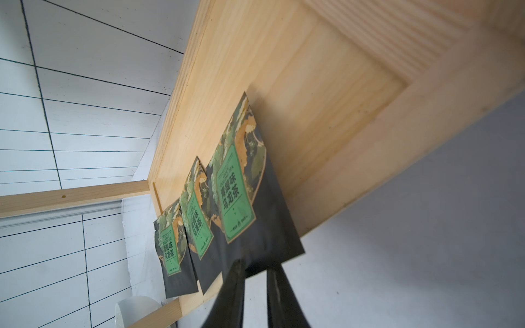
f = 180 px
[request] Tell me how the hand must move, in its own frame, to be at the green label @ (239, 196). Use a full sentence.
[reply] The arm brings its fingertips to the green label @ (239, 196) by translating the gripper 1.0 cm to the left, 2.4 cm up and 2.6 cm forward.
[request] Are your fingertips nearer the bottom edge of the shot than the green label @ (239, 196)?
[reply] Yes.
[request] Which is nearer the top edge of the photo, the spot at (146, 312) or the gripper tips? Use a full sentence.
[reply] The gripper tips are closer to the top edge than the spot at (146, 312).
